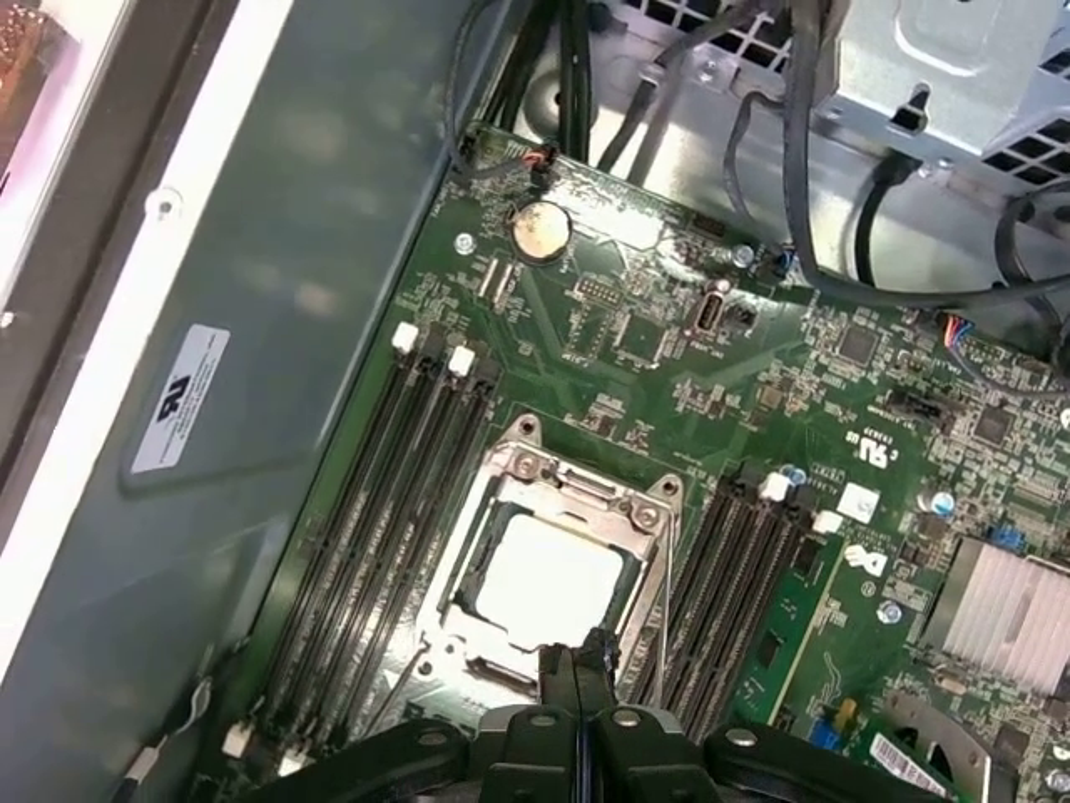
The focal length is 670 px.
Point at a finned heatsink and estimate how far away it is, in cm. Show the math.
Position in the image: (1003, 611)
Endpoints: (986, 670), (1034, 561)
Span in pixels = √((1034 − 986)² + (670 − 561)²) = 119 px
Real span ≈ 4.2 cm
Depth = focal length × real span ÷ span in pixels = 670 × 4.2 ÷ 119 = 23.6 cm
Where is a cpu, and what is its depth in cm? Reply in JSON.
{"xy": [544, 571], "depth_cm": 23.3}
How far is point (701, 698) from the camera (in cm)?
23.9
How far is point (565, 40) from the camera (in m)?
0.251
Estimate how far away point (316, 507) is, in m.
0.240
